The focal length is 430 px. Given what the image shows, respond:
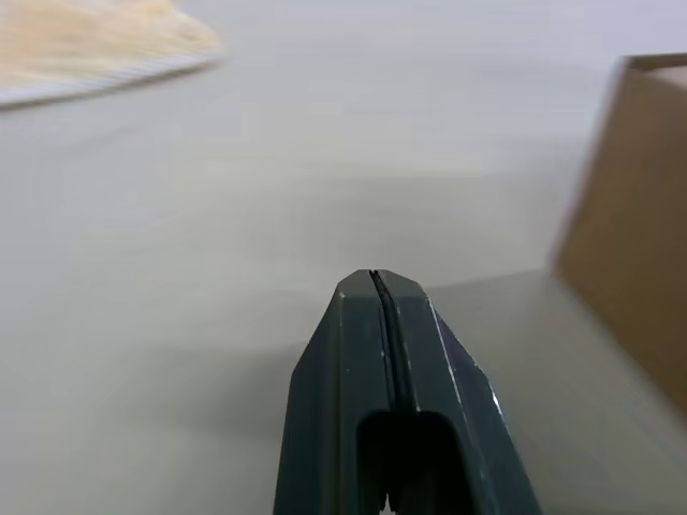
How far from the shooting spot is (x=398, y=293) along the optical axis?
75 millimetres

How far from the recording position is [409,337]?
0.065 meters

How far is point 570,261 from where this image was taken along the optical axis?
13.5cm

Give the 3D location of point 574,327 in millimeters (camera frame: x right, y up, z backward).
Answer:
(70, -21, -127)

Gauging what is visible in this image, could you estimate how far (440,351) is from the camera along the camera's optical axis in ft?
0.210

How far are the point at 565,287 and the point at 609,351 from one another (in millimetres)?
25

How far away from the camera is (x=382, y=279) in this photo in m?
0.083

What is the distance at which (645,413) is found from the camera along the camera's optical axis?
0.106m

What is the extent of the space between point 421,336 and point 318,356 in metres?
0.016

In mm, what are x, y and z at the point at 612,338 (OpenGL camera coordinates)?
(79, -24, -123)

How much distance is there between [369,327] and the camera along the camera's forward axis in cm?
6.6

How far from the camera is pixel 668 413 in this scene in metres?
0.106

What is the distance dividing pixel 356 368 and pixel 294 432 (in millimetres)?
12

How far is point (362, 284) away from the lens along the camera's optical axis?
8.0 cm

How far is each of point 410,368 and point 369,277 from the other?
0.029 metres

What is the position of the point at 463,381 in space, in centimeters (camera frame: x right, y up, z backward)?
(1.7, -1.8, -6.1)
